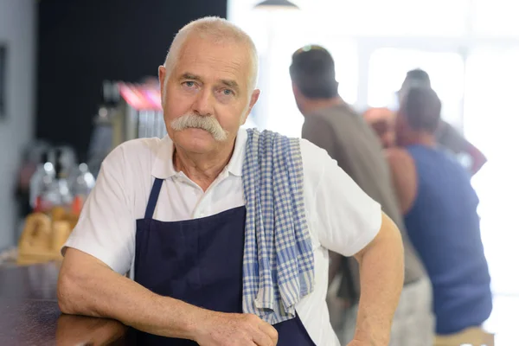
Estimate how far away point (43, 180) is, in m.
3.80
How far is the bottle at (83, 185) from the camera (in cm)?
408.6
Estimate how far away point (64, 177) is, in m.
3.58
